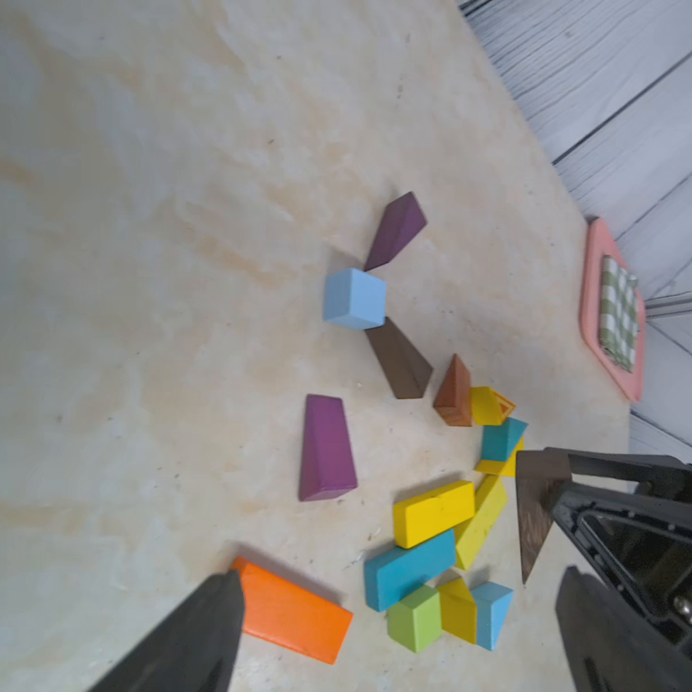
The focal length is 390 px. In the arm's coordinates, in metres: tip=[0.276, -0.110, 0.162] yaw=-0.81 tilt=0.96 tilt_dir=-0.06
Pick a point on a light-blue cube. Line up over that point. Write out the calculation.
Light-blue cube: pixel (351, 301)
Going straight down, the gripper lands at: (179, 498)
Offset right in the picture ≈ 0.085 m
Offset up in the picture ≈ 0.108 m
Picture right, in the arm's axes = (cos(yaw), sin(yaw)) = (cos(-0.81), sin(-0.81)) = (0.689, -0.724)
Picture up, in the arm's axes = (-sin(yaw), cos(yaw)) = (0.724, 0.689)
Move = offset right · picture right + offset up · picture up = 0.085 · (0.689, -0.724) + 0.108 · (0.724, 0.689) = (0.137, 0.013) m
New position = tip + move = (0.276, -0.110) + (0.137, 0.013) = (0.413, -0.097) m
Length of the move = √(0.137² + 0.013²) = 0.138 m
Lined up before moving (within 0.02 m)? 0.138 ≥ 0.02, so no
